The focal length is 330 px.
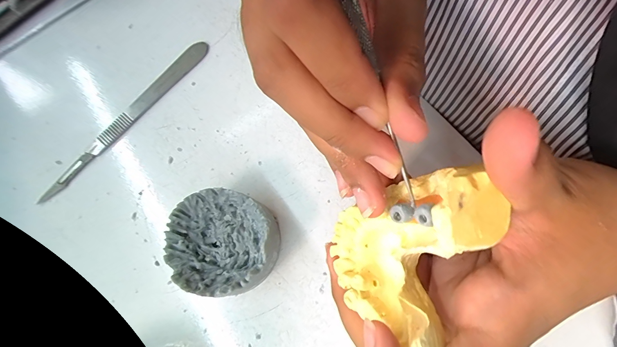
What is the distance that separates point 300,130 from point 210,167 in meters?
0.058

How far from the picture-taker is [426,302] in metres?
0.116

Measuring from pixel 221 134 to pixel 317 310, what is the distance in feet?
0.377

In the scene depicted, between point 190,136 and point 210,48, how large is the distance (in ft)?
0.208

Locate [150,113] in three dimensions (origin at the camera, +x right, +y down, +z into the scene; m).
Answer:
(-0.102, -0.039, 0.210)

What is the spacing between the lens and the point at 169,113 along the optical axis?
20.8 cm

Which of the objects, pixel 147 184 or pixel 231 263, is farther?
pixel 147 184

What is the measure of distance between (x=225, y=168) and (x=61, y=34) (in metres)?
0.187

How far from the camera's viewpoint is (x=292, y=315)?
0.164m

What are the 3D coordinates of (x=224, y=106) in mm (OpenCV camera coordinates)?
(-53, -42, 206)

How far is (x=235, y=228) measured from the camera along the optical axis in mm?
172

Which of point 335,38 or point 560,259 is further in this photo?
point 560,259

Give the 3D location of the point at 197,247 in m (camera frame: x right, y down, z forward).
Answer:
(-0.057, 0.038, 0.167)

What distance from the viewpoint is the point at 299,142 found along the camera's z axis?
19.2 cm

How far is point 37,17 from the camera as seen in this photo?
243 millimetres

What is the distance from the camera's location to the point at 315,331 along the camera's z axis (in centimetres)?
16.1

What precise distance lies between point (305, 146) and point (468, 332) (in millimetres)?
123

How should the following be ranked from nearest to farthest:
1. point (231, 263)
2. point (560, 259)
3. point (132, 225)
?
point (560, 259) → point (231, 263) → point (132, 225)

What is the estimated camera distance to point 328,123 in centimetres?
9.8

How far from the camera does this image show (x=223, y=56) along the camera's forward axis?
21.7 centimetres

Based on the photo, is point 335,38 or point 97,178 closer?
point 335,38

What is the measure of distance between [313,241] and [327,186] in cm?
3.1

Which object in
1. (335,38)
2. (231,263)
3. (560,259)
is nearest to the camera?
(335,38)
